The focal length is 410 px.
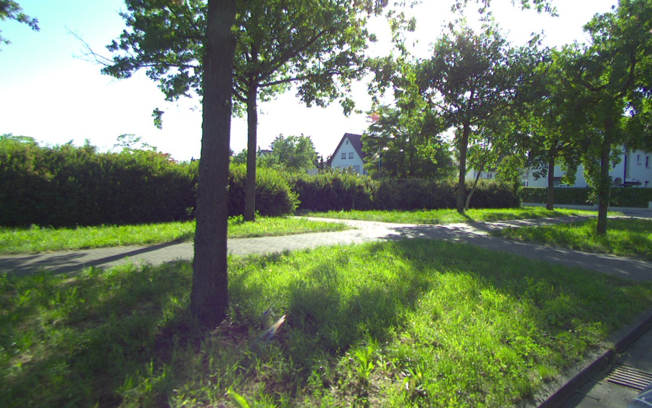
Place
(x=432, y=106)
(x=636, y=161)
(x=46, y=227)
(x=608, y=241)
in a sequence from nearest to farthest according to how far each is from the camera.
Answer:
(x=46, y=227), (x=608, y=241), (x=432, y=106), (x=636, y=161)

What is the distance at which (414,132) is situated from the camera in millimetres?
21330

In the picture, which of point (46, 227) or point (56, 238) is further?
point (46, 227)

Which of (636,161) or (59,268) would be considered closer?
(59,268)

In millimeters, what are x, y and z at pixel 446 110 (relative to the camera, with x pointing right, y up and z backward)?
(5857, 4357, -20170)

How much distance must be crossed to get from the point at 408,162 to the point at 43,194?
122 ft

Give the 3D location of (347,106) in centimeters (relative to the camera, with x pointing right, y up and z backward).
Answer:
(75, 337, -1479)

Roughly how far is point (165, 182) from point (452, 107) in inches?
526

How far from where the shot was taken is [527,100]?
1746 cm

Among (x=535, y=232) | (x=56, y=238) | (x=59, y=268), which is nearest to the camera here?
(x=59, y=268)

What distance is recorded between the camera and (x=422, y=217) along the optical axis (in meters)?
16.8

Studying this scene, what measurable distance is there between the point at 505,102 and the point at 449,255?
14.3 meters

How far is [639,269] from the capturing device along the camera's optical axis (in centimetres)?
812

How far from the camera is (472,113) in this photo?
1791cm

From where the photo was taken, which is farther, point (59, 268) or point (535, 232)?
point (535, 232)

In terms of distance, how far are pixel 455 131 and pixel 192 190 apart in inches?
626

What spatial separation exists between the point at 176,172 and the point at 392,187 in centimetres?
1787

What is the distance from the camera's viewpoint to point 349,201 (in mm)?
26281

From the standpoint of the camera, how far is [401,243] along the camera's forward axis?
9.10 meters

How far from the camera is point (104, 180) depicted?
12.7 metres

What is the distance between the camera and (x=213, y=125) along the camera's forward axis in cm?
383

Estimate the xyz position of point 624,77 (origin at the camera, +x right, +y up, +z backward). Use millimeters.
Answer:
(6993, 2852, -9808)

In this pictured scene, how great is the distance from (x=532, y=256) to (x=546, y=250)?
5.18 ft
